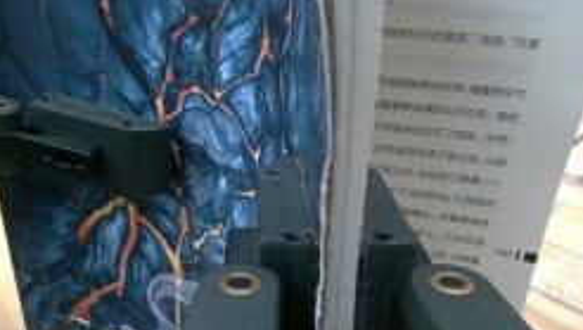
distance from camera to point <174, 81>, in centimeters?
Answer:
around 13.1 centimeters
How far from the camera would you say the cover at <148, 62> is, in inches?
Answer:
around 5.4 inches
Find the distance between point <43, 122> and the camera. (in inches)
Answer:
around 5.6 inches
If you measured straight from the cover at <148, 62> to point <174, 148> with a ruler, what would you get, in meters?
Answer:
around 0.024 meters
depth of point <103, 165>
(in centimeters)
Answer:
around 14.5 centimeters
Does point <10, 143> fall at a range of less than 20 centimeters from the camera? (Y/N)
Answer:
Y
